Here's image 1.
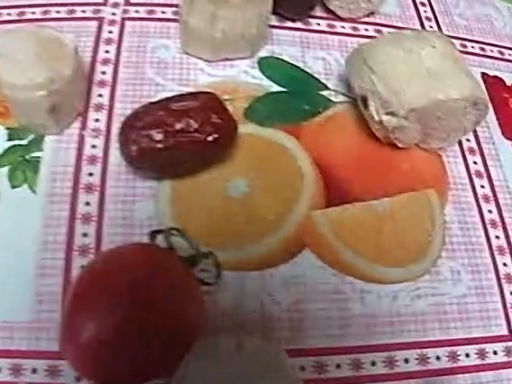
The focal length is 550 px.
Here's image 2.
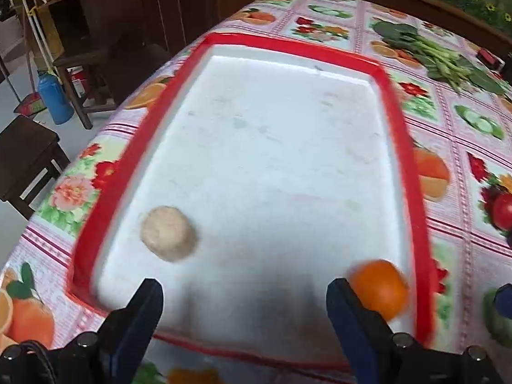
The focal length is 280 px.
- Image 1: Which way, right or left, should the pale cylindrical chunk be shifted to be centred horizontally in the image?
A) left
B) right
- A
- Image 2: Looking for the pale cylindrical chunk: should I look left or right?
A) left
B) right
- A
